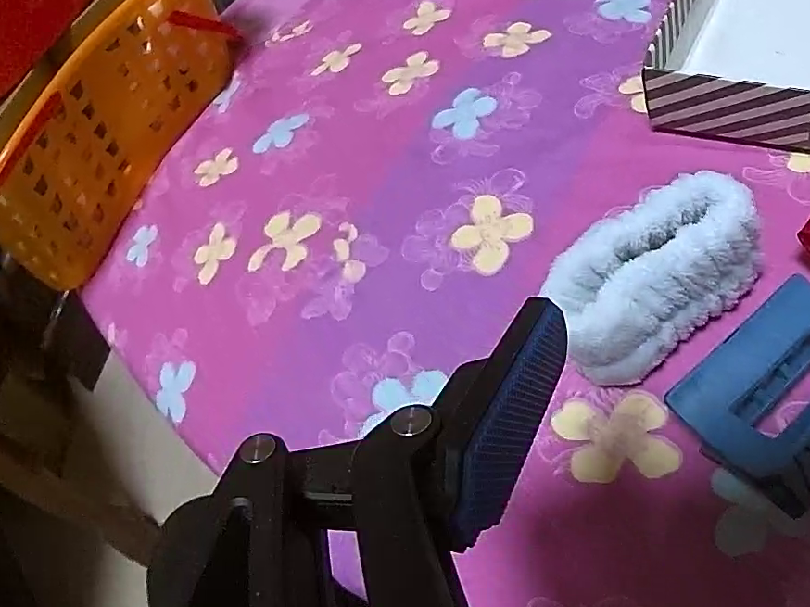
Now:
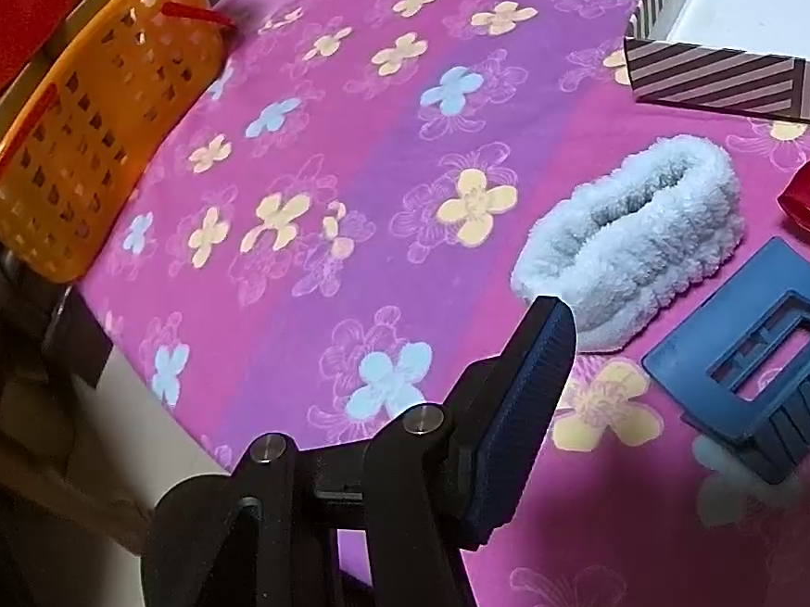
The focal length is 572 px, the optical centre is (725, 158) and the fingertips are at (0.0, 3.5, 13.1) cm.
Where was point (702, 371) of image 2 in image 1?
[723, 406]
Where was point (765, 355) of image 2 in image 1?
[785, 389]
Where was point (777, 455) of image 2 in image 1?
[799, 490]
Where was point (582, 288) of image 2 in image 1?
[605, 325]
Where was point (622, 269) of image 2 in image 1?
[644, 305]
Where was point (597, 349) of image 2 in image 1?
[616, 382]
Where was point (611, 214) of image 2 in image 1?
[633, 250]
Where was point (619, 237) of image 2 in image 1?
[642, 274]
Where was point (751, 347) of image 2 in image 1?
[771, 383]
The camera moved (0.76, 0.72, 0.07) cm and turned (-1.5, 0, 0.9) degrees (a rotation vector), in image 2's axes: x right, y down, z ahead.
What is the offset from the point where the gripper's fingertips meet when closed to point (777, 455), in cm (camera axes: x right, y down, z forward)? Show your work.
Match in image 1: (799, 490)
Lens distortion: too large to triangulate
Depth ≈ 13.8 cm
Right of the camera ≈ 1.4 cm
Down from the camera ≈ 8.0 cm
From the fingertips = (right, down, depth) − fingertips = (1.4, 8.0, 13.8) − (0.0, 3.5, 13.1) = (1.4, 4.5, 0.7) cm
Would closing now pinch that exact spot? no
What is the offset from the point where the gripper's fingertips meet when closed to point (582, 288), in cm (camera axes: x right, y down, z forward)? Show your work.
Match in image 1: (605, 325)
Lens distortion: small
With the camera's turn undone = (605, 325) rotated by (1.5, 0, -0.9) degrees = (608, 311)
Disparity in x = 608 − 582 = 26 px
Pixels from centre = 608 − 725 = -117 px
Depth = (focal length × move right − pixels from centre × move ahead) / disparity = (572 × 0.76 − (-117) × 0.07) / 26 = (434.72 − (-8.19)) / 26 = 442.91 / 26 = 17.0 cm
Right of the camera ≈ -4.4 cm
Down from the camera ≈ 4.0 cm
From the fingertips = (right, down, depth) − fingertips = (-4.4, 4.0, 17.0) − (0.0, 3.5, 13.1) = (-4.4, 0.5, 3.9) cm
Would closing now pinch that exact spot? no
